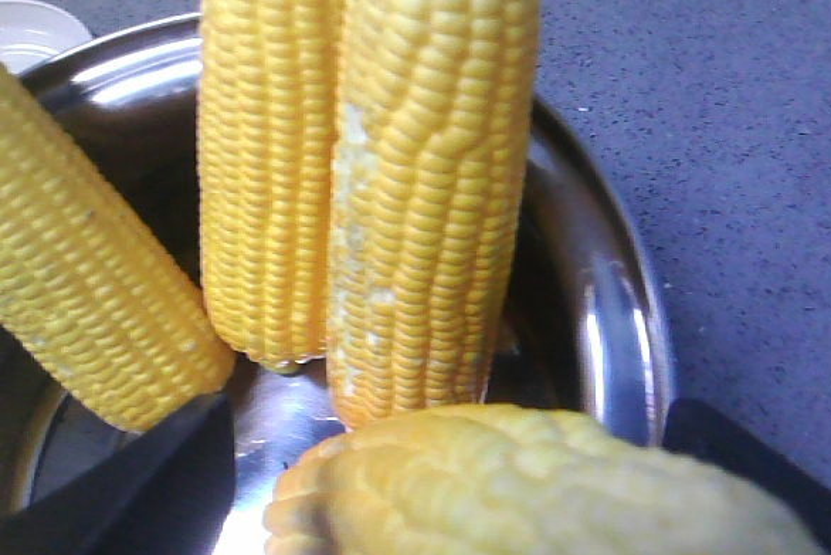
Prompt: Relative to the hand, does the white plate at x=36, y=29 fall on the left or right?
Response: left

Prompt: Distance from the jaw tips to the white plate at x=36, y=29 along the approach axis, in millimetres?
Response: 356 millimetres

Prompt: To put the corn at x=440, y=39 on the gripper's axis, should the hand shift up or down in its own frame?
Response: up

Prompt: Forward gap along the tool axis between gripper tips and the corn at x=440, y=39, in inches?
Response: 2 inches

